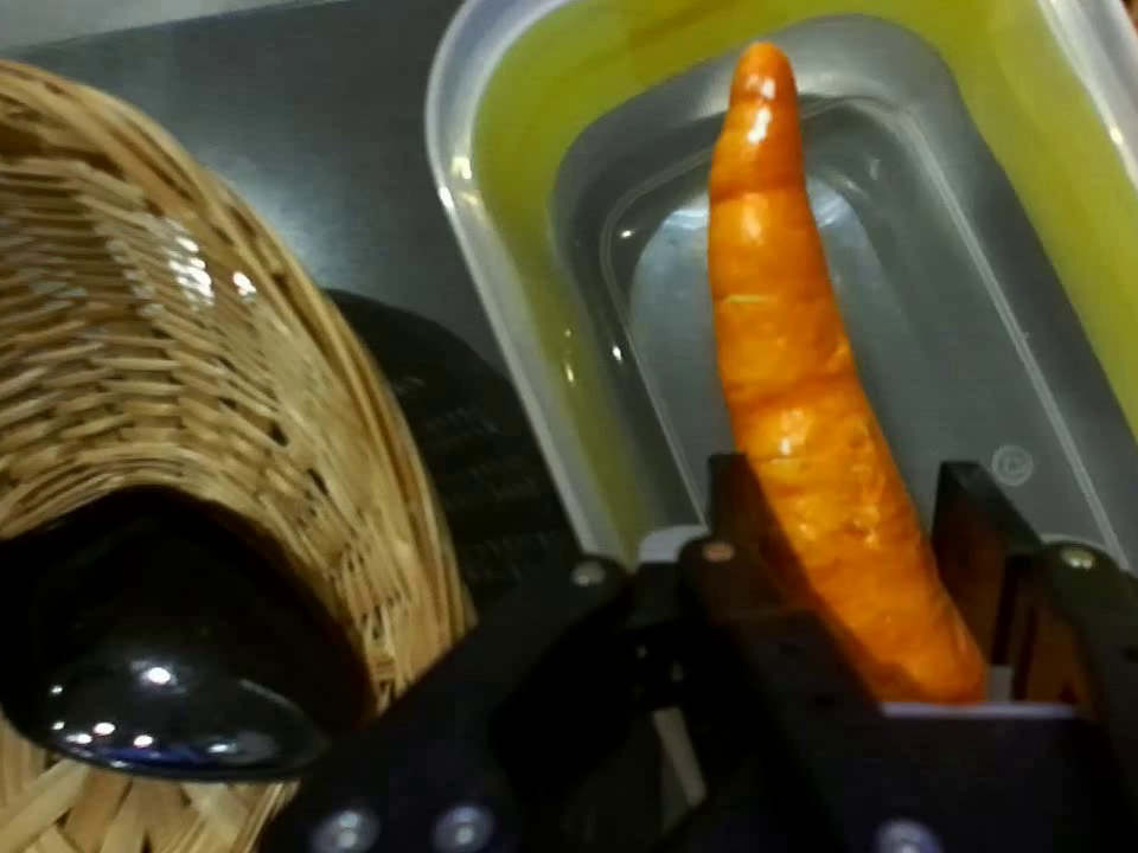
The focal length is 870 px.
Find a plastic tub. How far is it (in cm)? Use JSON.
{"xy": [579, 164], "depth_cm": 20.8}
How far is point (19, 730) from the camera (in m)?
0.17
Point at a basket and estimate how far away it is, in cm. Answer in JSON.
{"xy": [152, 363], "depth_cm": 18.6}
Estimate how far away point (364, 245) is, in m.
0.21
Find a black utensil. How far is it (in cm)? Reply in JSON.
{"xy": [173, 671], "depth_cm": 17.5}
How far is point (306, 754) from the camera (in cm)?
17.4
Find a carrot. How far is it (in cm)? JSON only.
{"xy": [811, 442], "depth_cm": 16.2}
